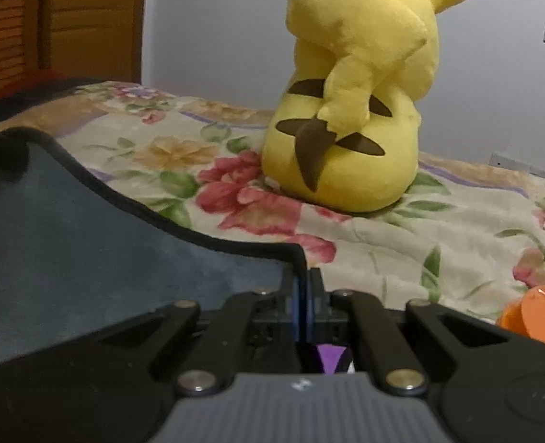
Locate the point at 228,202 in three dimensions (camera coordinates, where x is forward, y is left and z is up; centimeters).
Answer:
(48.8, 6.1, 2.6)

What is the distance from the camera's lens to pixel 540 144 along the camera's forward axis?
1.142m

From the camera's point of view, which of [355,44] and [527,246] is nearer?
[355,44]

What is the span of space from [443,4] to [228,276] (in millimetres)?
526

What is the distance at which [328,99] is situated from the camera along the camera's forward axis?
1.346ft

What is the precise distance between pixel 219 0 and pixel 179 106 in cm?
96.7

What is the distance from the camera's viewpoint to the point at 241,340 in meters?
0.074

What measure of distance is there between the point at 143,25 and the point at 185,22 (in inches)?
10.50

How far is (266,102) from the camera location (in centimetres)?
158.3

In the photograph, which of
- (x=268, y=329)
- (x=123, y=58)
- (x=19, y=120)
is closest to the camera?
(x=268, y=329)

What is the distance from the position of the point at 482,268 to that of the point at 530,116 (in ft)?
3.776

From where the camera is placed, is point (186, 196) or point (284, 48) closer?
point (186, 196)

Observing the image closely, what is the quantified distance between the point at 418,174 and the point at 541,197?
0.278 metres

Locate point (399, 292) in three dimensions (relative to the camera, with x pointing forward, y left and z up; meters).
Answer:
(0.363, -0.136, -0.079)

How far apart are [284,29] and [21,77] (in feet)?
3.577

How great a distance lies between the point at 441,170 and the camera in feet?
2.080

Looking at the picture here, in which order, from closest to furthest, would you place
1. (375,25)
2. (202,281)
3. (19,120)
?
(202,281) < (375,25) < (19,120)

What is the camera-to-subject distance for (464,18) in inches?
41.45

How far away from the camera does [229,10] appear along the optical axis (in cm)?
142.2

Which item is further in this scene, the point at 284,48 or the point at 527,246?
the point at 284,48

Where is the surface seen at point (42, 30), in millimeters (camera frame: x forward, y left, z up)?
(662, 601, 462)

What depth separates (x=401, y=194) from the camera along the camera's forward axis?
1.715 ft

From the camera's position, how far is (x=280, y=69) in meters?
1.476
